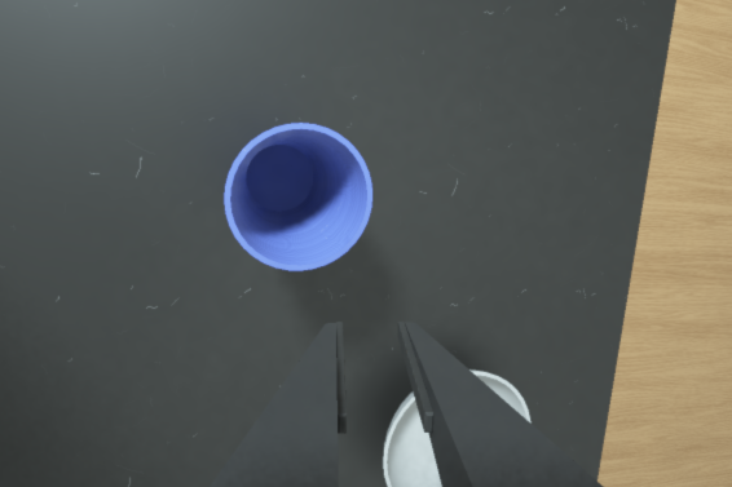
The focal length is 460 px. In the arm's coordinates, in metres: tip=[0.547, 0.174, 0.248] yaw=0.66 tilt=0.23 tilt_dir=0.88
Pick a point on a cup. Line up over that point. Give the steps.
Cup: pixel (298, 196)
Where the gripper would land: (280, 202)
Offset right in the picture ≈ 0.014 m
Offset up in the picture ≈ 0.003 m
Picture right, in the arm's axes = (cos(yaw), sin(yaw)) = (cos(0.66), sin(0.66)) = (0.790, 0.613)
Picture up, in the arm's axes = (-sin(yaw), cos(yaw)) = (-0.613, 0.790)
Move = offset right * picture right + offset up * picture up = 0.014 * (0.790, 0.613) + 0.003 * (-0.613, 0.790) = (0.009, 0.011) m
Target = tip + move = (0.547, 0.174) + (0.009, 0.011) = (0.556, 0.185) m
Length of the move = sqrt(0.009^2 + 0.011^2) = 0.014 m
Already lined up (within 0.02 m)? 0.014 < 0.02, so yes
